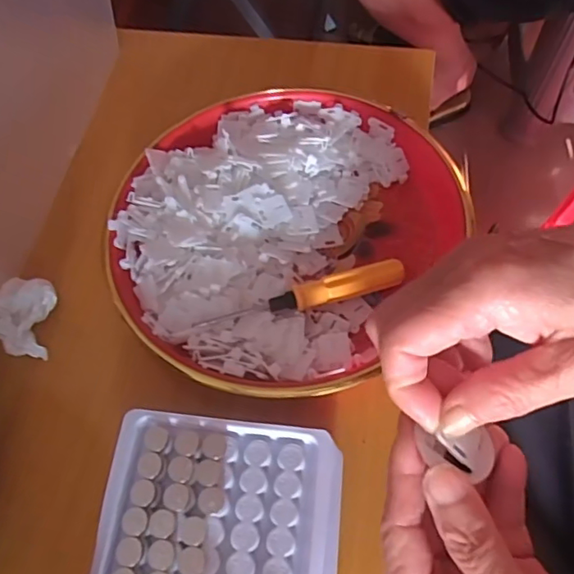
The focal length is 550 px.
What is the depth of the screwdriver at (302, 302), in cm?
31.7
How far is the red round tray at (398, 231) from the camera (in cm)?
34.5
